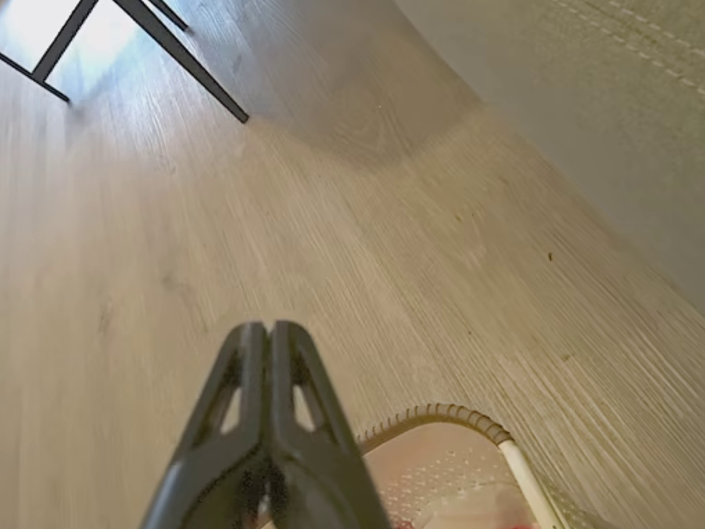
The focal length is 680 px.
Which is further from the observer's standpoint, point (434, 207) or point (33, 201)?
point (33, 201)

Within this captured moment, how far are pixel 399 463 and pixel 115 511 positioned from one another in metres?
0.550

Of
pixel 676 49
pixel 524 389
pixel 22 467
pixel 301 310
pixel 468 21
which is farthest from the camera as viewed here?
pixel 22 467

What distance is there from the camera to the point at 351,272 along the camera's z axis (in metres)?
0.767

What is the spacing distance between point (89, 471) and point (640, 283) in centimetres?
77.3

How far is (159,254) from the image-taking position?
1.083 meters

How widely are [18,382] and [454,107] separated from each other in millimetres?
975

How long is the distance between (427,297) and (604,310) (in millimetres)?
171

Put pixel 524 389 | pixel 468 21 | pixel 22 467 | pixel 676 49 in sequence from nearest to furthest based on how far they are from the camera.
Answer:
pixel 676 49 < pixel 468 21 < pixel 524 389 < pixel 22 467

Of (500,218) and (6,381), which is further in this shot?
(6,381)

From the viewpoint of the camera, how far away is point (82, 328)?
1.155 m

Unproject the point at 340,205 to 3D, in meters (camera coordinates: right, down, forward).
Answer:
(-0.016, -0.071, 0.829)

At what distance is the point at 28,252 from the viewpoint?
1.513 meters

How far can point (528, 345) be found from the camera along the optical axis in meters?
0.591

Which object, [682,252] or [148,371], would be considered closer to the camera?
[682,252]

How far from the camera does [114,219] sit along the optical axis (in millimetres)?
1256

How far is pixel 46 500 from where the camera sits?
100.5cm

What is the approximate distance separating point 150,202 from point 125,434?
43.0 cm

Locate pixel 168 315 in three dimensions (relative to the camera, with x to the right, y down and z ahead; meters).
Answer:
(-0.272, 0.075, 0.988)

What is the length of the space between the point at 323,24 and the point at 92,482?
2.474ft

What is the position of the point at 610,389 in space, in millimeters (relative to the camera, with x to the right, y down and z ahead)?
(186, 91, 533)

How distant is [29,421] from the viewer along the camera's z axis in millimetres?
1152

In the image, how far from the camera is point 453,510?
503mm
